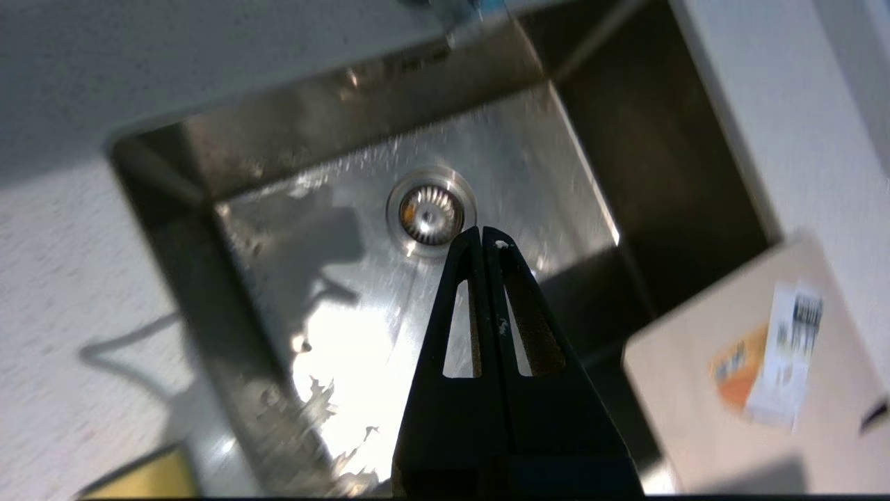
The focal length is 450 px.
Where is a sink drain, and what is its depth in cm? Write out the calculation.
Position in the image: (431, 204)
Edges: (397, 241), (462, 178)
Span in pixels = √((462 − 397)² + (241 − 178)²) = 91 px
Actual span ≈ 11.9 cm
Depth = focal length × actual span ÷ span in pixels = 450 × 11.9 ÷ 91 = 58.8 cm
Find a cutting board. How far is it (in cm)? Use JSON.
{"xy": [731, 454], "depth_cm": 42.1}
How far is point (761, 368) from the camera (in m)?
0.430
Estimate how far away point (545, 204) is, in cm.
60.8
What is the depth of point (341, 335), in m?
0.550
